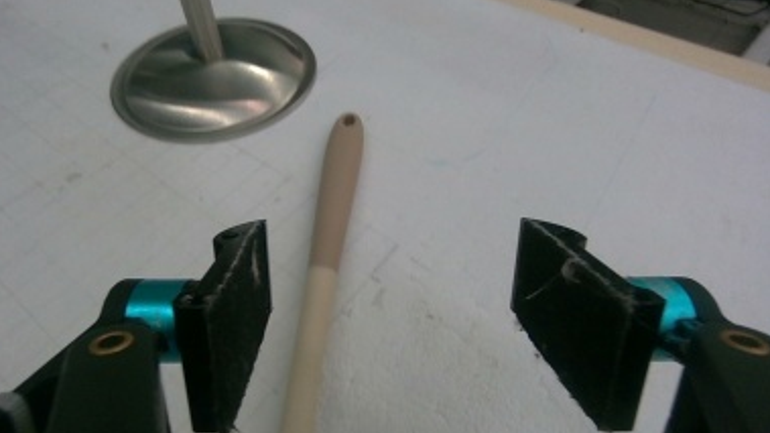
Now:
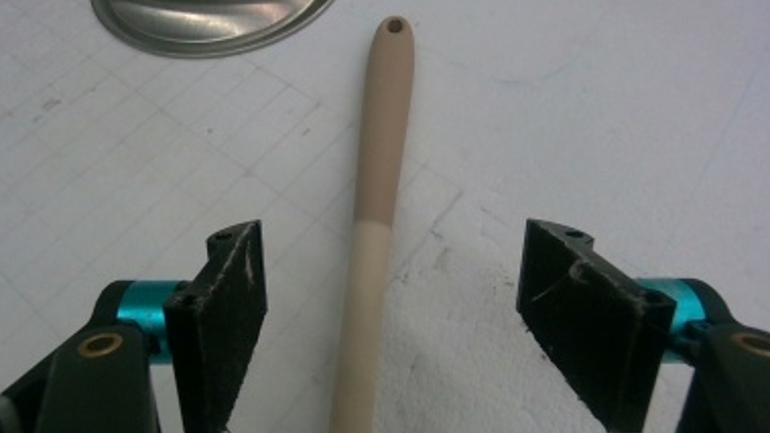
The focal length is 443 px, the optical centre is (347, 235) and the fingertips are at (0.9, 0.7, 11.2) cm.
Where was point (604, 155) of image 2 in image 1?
[508, 218]
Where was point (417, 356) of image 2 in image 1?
[355, 372]
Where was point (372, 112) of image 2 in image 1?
[328, 185]
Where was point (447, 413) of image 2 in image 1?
[377, 416]
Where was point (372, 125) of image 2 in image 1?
[327, 195]
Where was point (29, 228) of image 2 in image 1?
[50, 274]
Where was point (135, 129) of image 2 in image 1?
[140, 197]
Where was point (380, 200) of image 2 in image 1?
[330, 250]
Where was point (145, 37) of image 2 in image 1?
[153, 126]
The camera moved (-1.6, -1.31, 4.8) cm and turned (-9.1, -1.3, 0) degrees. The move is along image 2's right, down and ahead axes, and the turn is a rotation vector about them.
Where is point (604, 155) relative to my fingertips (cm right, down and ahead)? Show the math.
In image 1: (508, 218)
Lens distortion: small
Corrected for the turn = (508, 218) rotated by (9.1, 1.3, 0) degrees = (523, 146)
Disparity in x = 523 − 604 = -81 px
Pixels from centre = 523 − 347 = 176 px
Depth = (focal length × move right − pixels from centre × move ahead) ÷ disparity = (443 × (-1.6) − 176 × 4.8) ÷ (-81) = (-708.8 − 844.8) ÷ (-81) = -1553.6 ÷ (-81) = 19.2 cm
Right of the camera = (x − centre x) × depth ÷ focal length = (604 − 347) × 19.2 ÷ 443 = 11.1 cm
Down from the camera = (y − centre y) × depth ÷ focal length = (155 − 235) × 19.2 ÷ 443 = -3.5 cm
From the fingertips = (right, down, depth) − fingertips = (11.1, -3.5, 19.2) − (0.9, 0.7, 11.2) = (10.2, -4.2, 8.0) cm
Would closing now pinch that exact spot? no
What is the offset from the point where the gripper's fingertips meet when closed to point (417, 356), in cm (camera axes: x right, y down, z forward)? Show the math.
In image 1: (355, 372)
Lens distortion: small
Corrected for the turn = (355, 372) rotated by (9.1, 1.3, 0) degrees = (365, 298)
Disparity in y = 298 − 356 = -58 px
Pixels from centre = 298 − 235 = 63 px
Depth = (focal length × move down − pixels from centre × move ahead) ÷ disparity = (443 × (-1.31) − 63 × 4.8) ÷ (-58) = (-580.33 − 302.4) ÷ (-58) = -882.73 ÷ (-58) = 15.2 cm
Right of the camera = (x − centre x) × depth ÷ focal length = (417 − 347) × 15.2 ÷ 443 = 2.4 cm
Down from the camera = (y − centre y) × depth ÷ focal length = (356 − 235) × 15.2 ÷ 443 = 4.2 cm
From the fingertips = (right, down, depth) − fingertips = (2.4, 4.2, 15.2) − (0.9, 0.7, 11.2) = (1.5, 3.5, 4.0) cm
Would closing now pinch that exact spot? no
